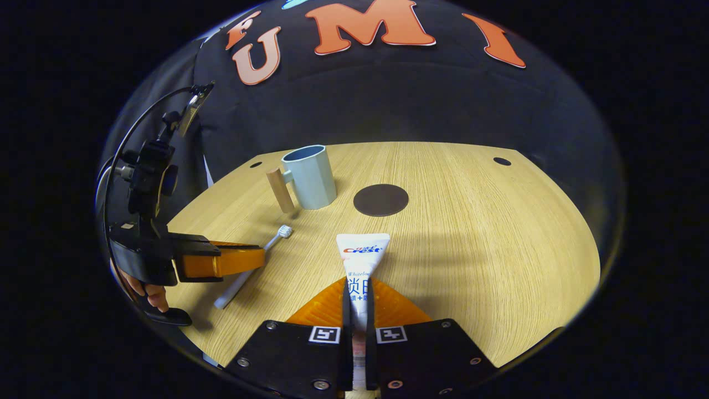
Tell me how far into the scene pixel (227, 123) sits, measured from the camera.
55.7 centimetres
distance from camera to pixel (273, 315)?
13.1 centimetres
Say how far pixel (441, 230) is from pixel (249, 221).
30.4 centimetres
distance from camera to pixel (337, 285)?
12.7 centimetres
